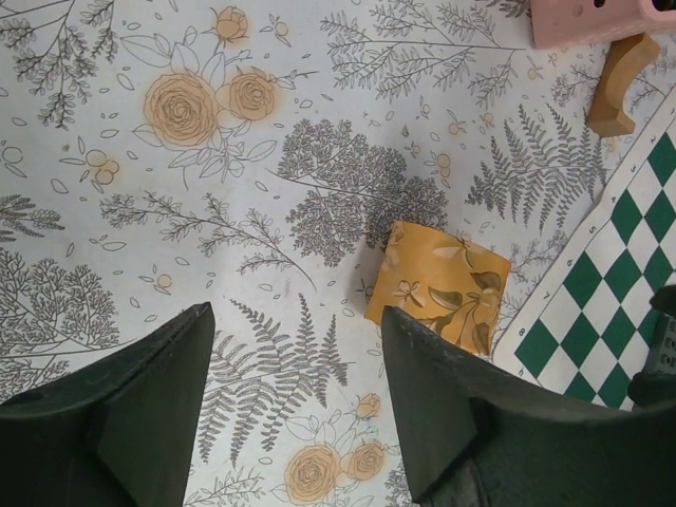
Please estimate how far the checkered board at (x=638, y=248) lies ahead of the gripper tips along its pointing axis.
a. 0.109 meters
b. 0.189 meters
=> b
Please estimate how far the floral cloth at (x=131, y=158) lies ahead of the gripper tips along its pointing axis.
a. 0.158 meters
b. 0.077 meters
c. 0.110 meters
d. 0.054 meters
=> c
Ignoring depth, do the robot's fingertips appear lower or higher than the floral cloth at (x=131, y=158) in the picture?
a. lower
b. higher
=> a
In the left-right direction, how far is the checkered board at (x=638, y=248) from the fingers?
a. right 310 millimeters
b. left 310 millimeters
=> a
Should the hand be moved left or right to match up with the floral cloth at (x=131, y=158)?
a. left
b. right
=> a
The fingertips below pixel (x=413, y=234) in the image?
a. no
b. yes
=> b
